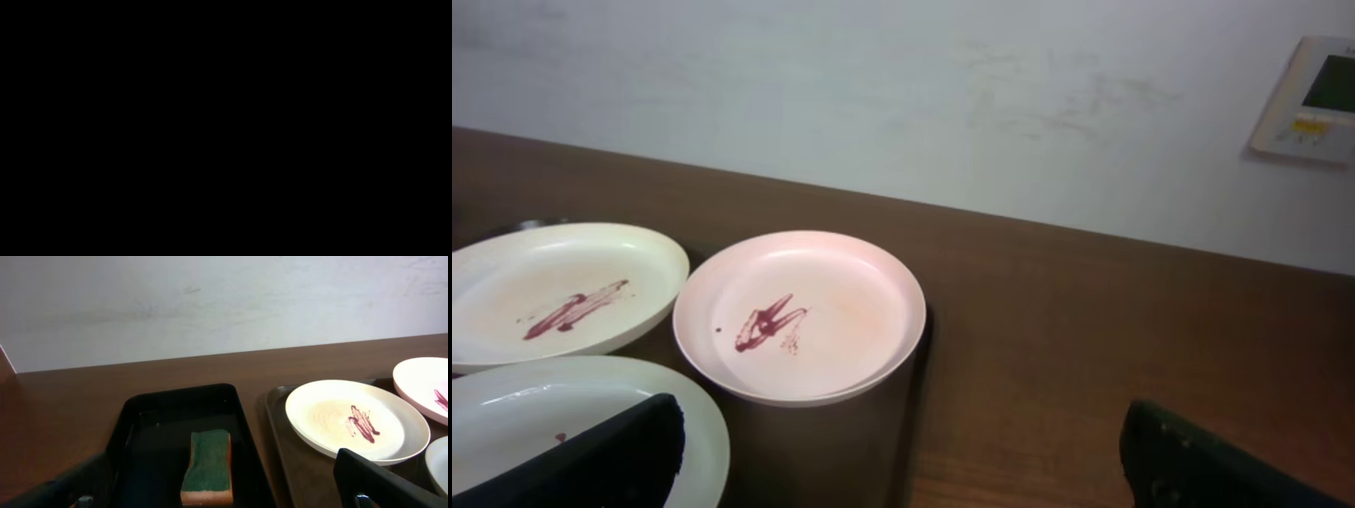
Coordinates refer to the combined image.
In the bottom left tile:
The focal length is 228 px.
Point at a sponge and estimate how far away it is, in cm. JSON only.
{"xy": [208, 465], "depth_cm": 26.7}
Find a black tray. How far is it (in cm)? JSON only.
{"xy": [181, 396], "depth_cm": 39.7}
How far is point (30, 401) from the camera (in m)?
0.490
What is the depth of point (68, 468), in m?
0.319
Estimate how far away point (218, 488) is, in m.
0.244
